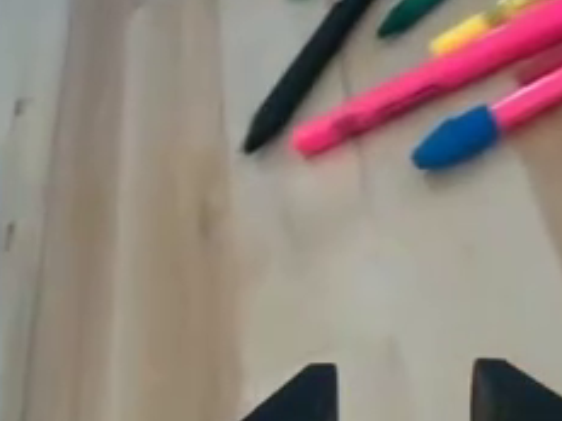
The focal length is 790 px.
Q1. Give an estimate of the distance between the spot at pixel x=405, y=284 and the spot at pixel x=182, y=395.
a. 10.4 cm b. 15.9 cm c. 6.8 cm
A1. c. 6.8 cm

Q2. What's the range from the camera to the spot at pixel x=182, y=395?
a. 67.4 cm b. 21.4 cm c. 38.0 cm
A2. b. 21.4 cm

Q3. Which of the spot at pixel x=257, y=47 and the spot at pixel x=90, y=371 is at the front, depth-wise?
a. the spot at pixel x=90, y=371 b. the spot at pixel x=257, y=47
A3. a. the spot at pixel x=90, y=371

